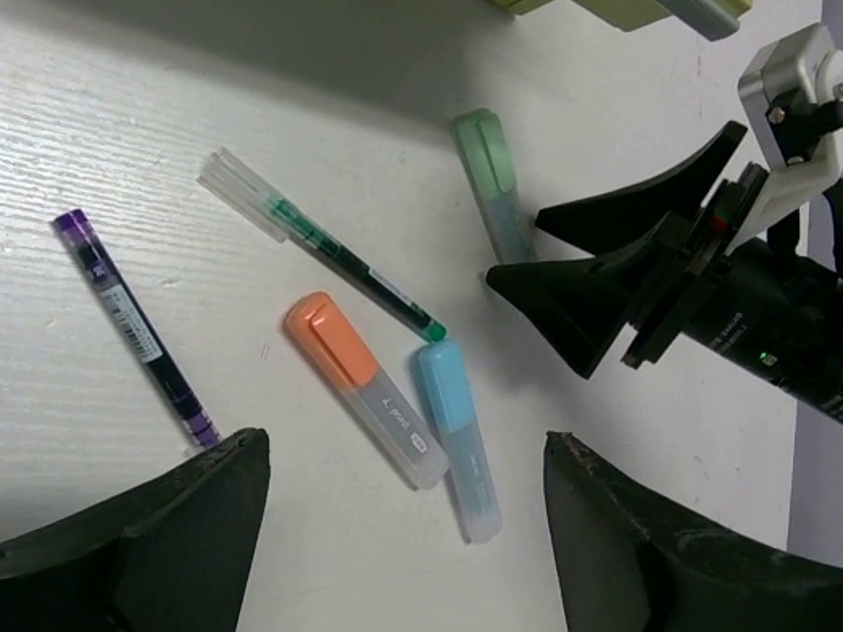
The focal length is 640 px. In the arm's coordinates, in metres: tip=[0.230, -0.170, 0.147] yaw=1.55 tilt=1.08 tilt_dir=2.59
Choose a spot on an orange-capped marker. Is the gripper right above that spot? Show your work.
Orange-capped marker: at (318, 326)
Going straight down, the gripper lands at: (181, 410)
Gap right in the picture ≈ 0.054 m
Gap up in the picture ≈ 0.034 m
Picture right, in the arm's axes = (cos(yaw), sin(yaw)) = (cos(1.55), sin(1.55)) = (0.021, 1.000)
Picture up, in the arm's axes = (-sin(yaw), cos(yaw)) = (-1.000, 0.021)
Move = gap right * picture right + gap up * picture up = 0.054 * (0.021, 1.000) + 0.034 * (-1.000, 0.021) = (-0.033, 0.055) m
New position = tip + move = (0.230, -0.170) + (-0.033, 0.055) = (0.197, -0.115) m
Length of the move = sqrt((-0.033)^2 + 0.055^2) = 0.064 m
Lined up (within 0.02 m)? 0.064 >= 0.02, so no
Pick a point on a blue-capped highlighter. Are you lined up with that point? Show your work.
Blue-capped highlighter: at (444, 374)
Going straight down, the gripper lands at: (181, 410)
Gap right in the picture ≈ 0.129 m
Gap up in the picture ≈ 0.013 m
Picture right, in the arm's axes = (cos(yaw), sin(yaw)) = (cos(1.55), sin(1.55)) = (0.021, 1.000)
Picture up, in the arm's axes = (-sin(yaw), cos(yaw)) = (-1.000, 0.021)
Move = gap right * picture right + gap up * picture up = 0.129 * (0.021, 1.000) + 0.013 * (-1.000, 0.021) = (-0.010, 0.129) m
New position = tip + move = (0.230, -0.170) + (-0.010, 0.129) = (0.220, -0.041) m
Length of the move = sqrt((-0.010)^2 + 0.129^2) = 0.129 m
Lined up (within 0.02 m)? 0.129 >= 0.02, so no
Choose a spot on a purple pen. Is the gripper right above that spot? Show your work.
Purple pen: at (74, 229)
Going straight down, the gripper lands at: (181, 410)
Gap right in the picture ≈ -0.038 m
Gap up in the picture ≈ 0.064 m
Picture right, in the arm's axes = (cos(yaw), sin(yaw)) = (cos(1.55), sin(1.55)) = (0.021, 1.000)
Picture up, in the arm's axes = (-sin(yaw), cos(yaw)) = (-1.000, 0.021)
Move = gap right * picture right + gap up * picture up = -0.038 * (0.021, 1.000) + 0.064 * (-1.000, 0.021) = (-0.065, -0.037) m
New position = tip + move = (0.230, -0.170) + (-0.065, -0.037) = (0.165, -0.207) m
Length of the move = sqrt((-0.065)^2 + (-0.037)^2) = 0.075 m
Lined up (within 0.02 m)? 0.075 >= 0.02, so no
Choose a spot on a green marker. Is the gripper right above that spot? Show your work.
Green marker: at (224, 174)
Going straight down, the gripper lands at: (181, 410)
Gap right in the picture ≈ 0.017 m
Gap up in the picture ≈ 0.094 m
Picture right, in the arm's axes = (cos(yaw), sin(yaw)) = (cos(1.55), sin(1.55)) = (0.021, 1.000)
Picture up, in the arm's axes = (-sin(yaw), cos(yaw)) = (-1.000, 0.021)
Move = gap right * picture right + gap up * picture up = 0.017 * (0.021, 1.000) + 0.094 * (-1.000, 0.021) = (-0.094, 0.019) m
New position = tip + move = (0.230, -0.170) + (-0.094, 0.019) = (0.136, -0.151) m
Length of the move = sqrt((-0.094)^2 + 0.019^2) = 0.096 m
Lined up (within 0.02 m)? 0.096 >= 0.02, so no
